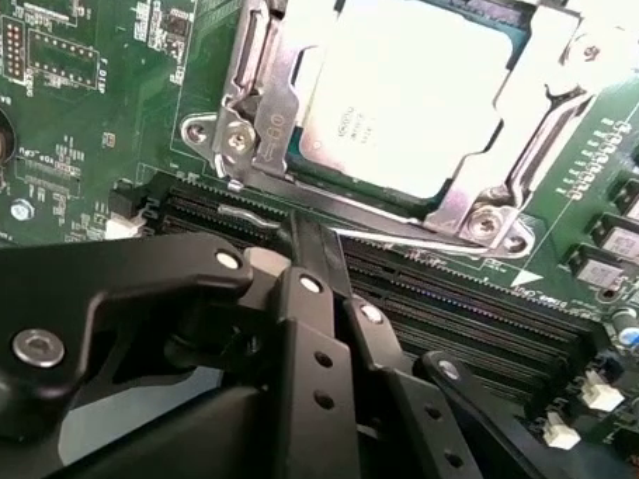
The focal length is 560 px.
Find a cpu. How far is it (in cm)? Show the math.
Position in the image: (422, 97)
Endpoints: (378, 186), (438, 8)
Size in pixels = √((438 − 378)² + (186 − 8)²) = 188 px
Actual size ≈ 4.4 cm
Distance from the camera = focal length × actual size ÷ size in pixels = 560 × 4.4 ÷ 188 = 13.1 cm
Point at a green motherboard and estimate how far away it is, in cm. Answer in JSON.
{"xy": [84, 76], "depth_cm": 15.4}
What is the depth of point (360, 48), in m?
0.128
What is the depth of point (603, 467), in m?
0.191
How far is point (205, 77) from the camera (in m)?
0.147
